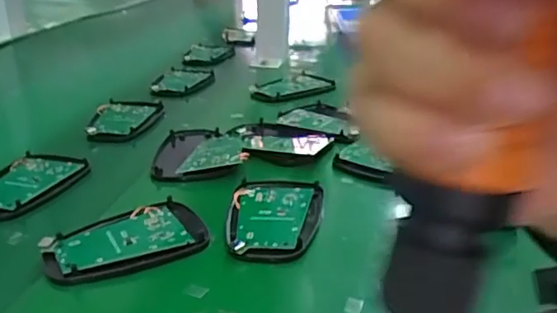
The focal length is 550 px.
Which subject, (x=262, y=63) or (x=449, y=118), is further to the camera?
(x=262, y=63)

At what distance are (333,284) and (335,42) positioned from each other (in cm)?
56.4

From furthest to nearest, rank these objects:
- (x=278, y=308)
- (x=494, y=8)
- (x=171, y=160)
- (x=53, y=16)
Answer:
(x=53, y=16) → (x=171, y=160) → (x=278, y=308) → (x=494, y=8)

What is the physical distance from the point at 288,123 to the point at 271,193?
13.8cm

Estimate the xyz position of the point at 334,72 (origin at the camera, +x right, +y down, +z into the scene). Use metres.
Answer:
(0.086, -0.127, 0.828)

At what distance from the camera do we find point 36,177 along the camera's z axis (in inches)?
16.84

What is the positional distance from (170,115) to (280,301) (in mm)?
329

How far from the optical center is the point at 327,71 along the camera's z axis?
83.6 cm

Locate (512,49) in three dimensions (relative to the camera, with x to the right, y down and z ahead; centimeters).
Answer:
(4.7, -2.2, 11.0)

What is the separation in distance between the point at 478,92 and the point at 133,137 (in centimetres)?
44.7

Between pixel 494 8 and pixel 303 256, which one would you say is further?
pixel 303 256

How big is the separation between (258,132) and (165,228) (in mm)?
176

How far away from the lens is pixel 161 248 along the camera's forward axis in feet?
1.086

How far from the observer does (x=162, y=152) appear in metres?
0.500

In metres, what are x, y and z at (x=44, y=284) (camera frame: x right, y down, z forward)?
(-0.134, 0.073, 0.311)

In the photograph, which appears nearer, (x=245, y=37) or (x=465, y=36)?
(x=465, y=36)

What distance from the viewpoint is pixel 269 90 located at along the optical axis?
2.026 ft

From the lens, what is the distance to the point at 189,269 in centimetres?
31.9

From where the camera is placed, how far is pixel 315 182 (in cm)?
40.7

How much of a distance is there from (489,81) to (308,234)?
0.241 metres

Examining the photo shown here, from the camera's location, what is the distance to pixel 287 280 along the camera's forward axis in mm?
308

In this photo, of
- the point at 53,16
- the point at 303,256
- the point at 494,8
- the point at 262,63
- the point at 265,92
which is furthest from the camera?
the point at 53,16

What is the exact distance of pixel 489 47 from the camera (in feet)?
0.364
